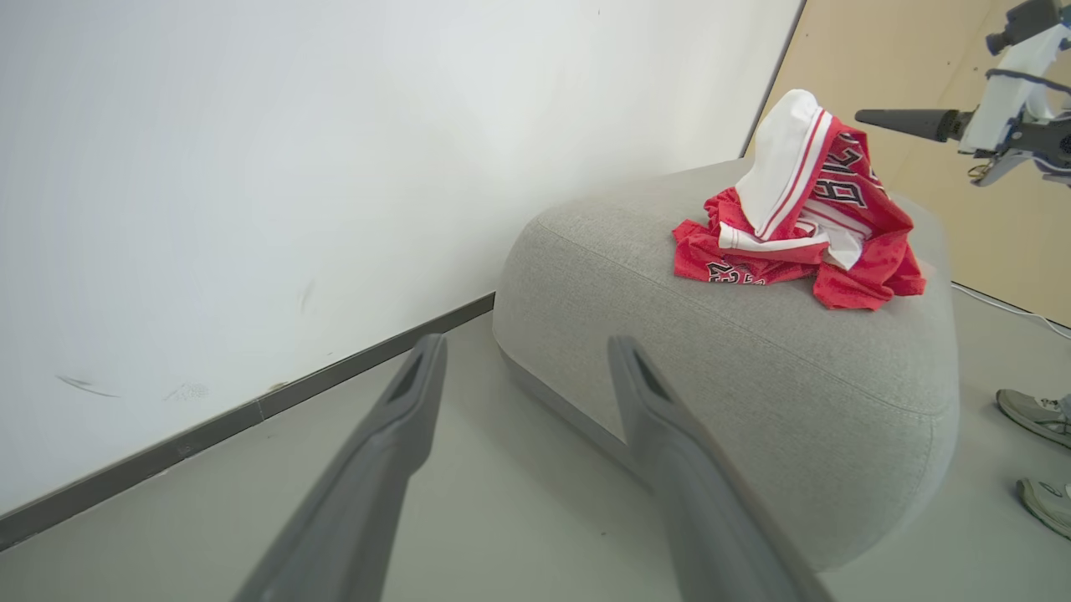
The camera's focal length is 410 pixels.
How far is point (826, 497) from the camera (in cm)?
37.9
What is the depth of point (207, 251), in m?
0.461
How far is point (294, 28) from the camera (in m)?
0.423
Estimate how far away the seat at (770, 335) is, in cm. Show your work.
Actual span ≈ 50.8 cm
Endpoints: (543, 212), (957, 437)
Span in the image = √((957 − 543)² + (437 − 212)²) = 471 px
Depth = focal length × actual span ÷ span in the image = 410 × 50.8 ÷ 471 = 44.2 cm
